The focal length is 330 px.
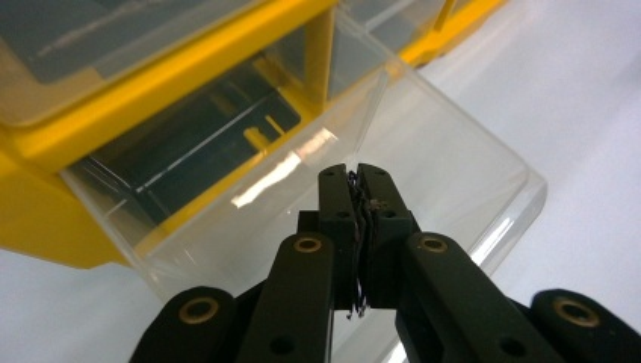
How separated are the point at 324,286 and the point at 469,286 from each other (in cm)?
2.7

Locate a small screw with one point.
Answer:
[354, 180]

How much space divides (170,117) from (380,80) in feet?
0.447

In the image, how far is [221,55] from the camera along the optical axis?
111 millimetres

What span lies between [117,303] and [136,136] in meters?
0.095

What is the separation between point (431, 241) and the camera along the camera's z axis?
0.077 m

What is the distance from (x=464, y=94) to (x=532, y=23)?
0.114m

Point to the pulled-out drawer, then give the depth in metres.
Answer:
(484, 174), 0.131 metres

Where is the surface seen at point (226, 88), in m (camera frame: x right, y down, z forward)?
(-0.062, -0.061, 0.215)

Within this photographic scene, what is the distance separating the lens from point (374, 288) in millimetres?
82

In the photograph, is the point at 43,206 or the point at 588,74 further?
the point at 588,74

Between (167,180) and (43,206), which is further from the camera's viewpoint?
(167,180)

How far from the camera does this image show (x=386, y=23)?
185 mm

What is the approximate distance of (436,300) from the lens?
0.195 feet

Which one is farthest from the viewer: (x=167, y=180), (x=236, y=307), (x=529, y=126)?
(x=529, y=126)

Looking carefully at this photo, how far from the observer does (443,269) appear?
0.066m

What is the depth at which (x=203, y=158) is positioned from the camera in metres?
0.197

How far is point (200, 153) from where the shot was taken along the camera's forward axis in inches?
7.80

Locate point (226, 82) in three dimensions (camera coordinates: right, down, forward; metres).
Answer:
(-0.062, -0.066, 0.216)
